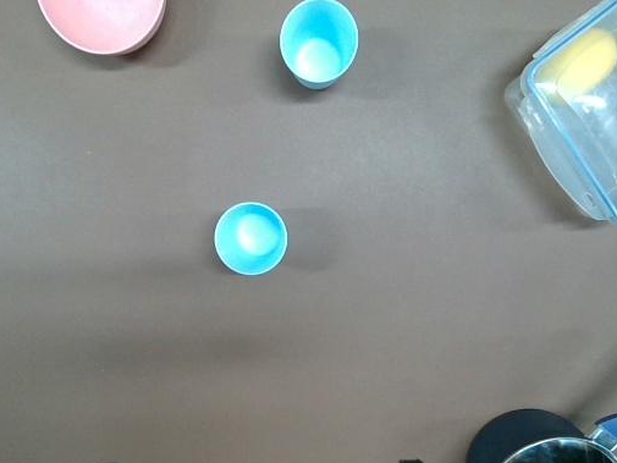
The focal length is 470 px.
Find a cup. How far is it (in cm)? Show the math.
Location: (318, 39)
Edge pixels: (280, 44), (357, 44)
Size in pixels = 357 - 280 = 77 px
Actual size ≈ 7.9 cm
Depth = focal length · actual size / size in pixels = 470 · 7.9 / 77 = 48.2 cm
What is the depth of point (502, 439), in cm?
56.9
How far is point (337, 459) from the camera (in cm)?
62.9
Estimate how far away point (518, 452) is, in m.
0.532
